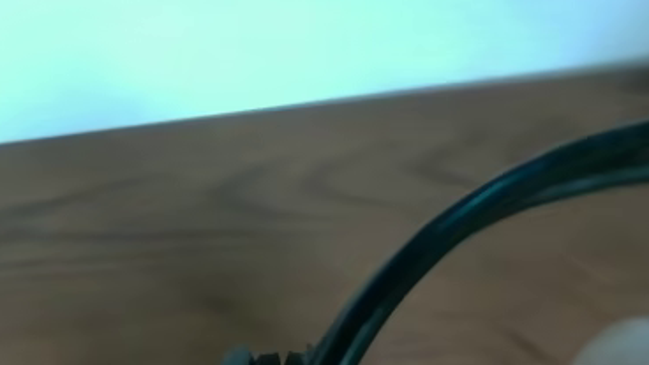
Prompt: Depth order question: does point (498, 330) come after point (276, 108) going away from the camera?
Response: Nope

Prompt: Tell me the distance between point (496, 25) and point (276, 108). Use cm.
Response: 23.6

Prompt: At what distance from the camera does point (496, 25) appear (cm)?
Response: 58.1

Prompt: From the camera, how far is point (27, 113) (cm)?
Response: 52.7

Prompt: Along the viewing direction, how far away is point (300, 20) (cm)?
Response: 51.8

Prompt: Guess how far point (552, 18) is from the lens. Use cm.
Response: 59.1

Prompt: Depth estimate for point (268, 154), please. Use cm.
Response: 56.5

